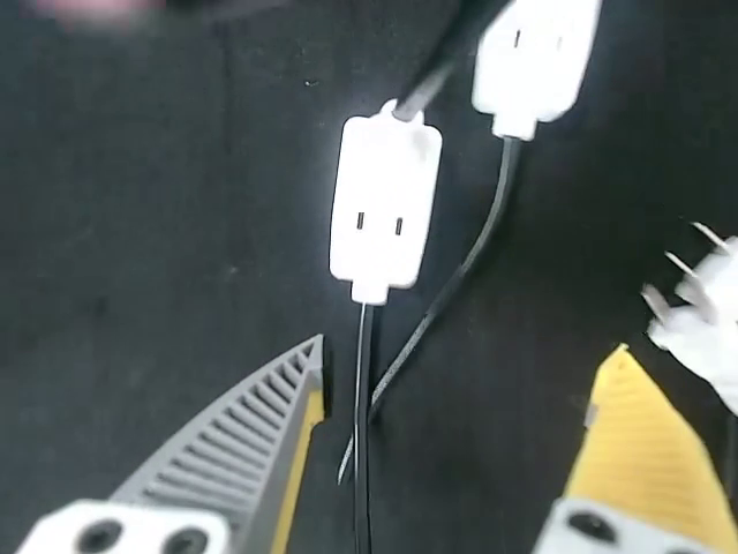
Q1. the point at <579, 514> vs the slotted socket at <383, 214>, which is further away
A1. The slotted socket at <383, 214>

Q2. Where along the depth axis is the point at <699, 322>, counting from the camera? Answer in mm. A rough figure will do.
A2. 160 mm

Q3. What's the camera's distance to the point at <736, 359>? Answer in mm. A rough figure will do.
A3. 160 mm

